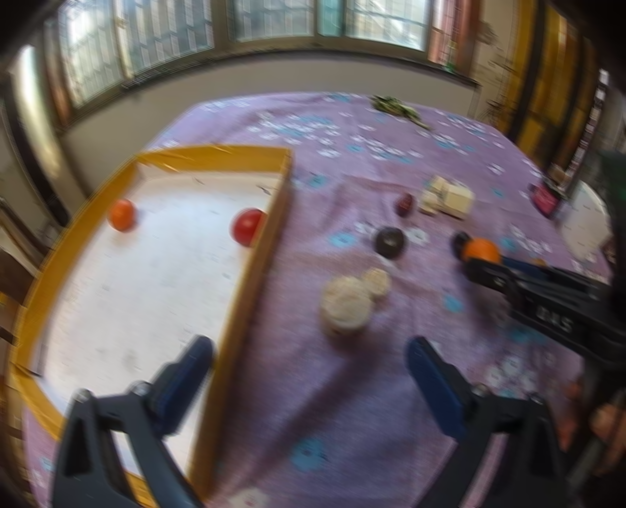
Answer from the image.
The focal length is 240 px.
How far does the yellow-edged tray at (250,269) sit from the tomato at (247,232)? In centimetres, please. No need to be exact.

5 cm

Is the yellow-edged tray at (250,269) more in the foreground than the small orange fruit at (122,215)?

yes

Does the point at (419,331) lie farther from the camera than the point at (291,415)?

yes

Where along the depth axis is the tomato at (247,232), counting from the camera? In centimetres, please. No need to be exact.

19 cm

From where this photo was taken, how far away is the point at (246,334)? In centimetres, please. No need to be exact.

16 cm

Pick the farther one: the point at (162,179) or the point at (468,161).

the point at (468,161)

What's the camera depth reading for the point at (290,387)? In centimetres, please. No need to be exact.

14 cm

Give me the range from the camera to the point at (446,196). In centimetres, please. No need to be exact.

21 cm

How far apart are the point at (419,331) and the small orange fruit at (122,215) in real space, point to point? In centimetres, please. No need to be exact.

30 cm

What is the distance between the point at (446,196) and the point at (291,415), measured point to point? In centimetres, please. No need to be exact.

24 cm

